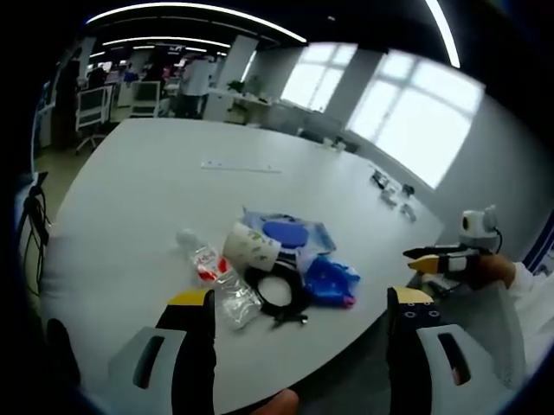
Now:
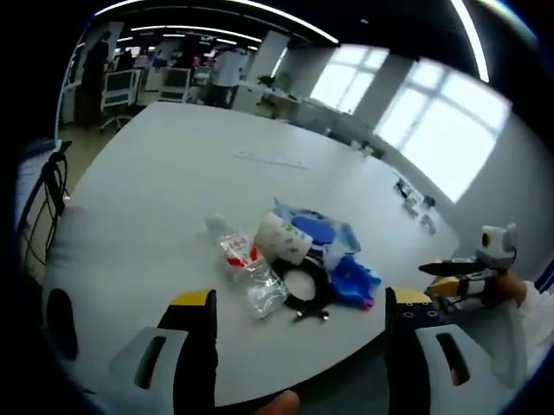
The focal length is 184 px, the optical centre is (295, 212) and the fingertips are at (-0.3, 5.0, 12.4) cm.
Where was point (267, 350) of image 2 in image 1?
[249, 358]
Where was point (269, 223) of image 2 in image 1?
[236, 233]
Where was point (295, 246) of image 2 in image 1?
[263, 254]
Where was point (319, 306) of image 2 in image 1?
[297, 310]
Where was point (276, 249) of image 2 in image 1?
[245, 258]
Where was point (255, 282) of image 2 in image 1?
[227, 293]
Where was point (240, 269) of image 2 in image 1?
[211, 282]
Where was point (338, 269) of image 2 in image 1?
[311, 271]
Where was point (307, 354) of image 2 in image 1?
[290, 359]
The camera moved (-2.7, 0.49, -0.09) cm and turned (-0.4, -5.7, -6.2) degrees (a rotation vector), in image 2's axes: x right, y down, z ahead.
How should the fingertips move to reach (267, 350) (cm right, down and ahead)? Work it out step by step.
Same point in image 1: (249, 358)
Lens distortion: too large to triangulate
Estimated depth ≈ 19.3 cm
Right of the camera ≈ -3.8 cm
Down from the camera ≈ 18.4 cm
Offset = (right, down, depth) − fingertips = (-3.8, 18.4, 19.3) − (-0.3, 5.0, 12.4) = (-3.5, 13.4, 6.9) cm
Between the fingers? no
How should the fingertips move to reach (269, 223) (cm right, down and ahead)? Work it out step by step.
Same point in image 1: (236, 233)
Lens distortion: too large to triangulate
Estimated depth ≈ 27.3 cm
Right of the camera = (x − centre x) × depth / focal length = (269 − 295) × 27.3 / 184 = -3.9 cm
Down from the camera = (y − centre y) × depth / focal length = (223 − 212) × 27.3 / 184 = 1.6 cm
Offset = (right, down, depth) − fingertips = (-3.9, 1.6, 27.3) − (-0.3, 5.0, 12.4) = (-3.6, -3.4, 14.9) cm
Between the fingers? no
